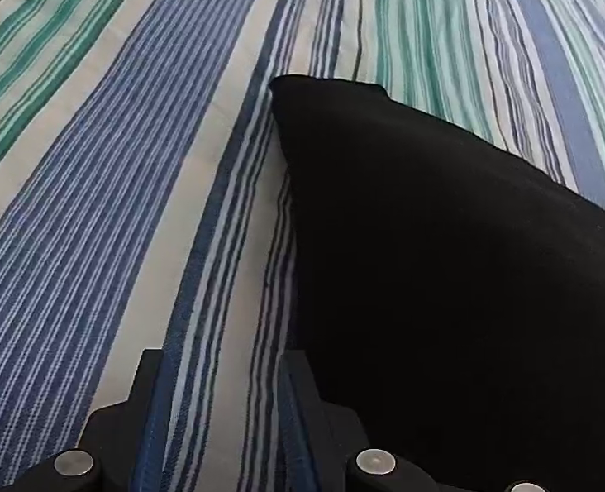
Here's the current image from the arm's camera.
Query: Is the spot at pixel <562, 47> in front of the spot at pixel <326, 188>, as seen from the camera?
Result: No
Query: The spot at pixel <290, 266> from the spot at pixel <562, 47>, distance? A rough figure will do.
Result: Best guess: 480mm.
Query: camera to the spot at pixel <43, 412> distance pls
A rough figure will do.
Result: Somewhere near 124mm.
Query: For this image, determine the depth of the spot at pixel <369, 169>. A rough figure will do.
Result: It's roughly 198mm from the lens.
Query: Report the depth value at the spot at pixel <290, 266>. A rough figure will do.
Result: 196mm, roughly.
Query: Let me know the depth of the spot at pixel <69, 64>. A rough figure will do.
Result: It's about 209mm away.
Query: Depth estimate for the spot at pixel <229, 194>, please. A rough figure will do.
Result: Its depth is about 202mm.
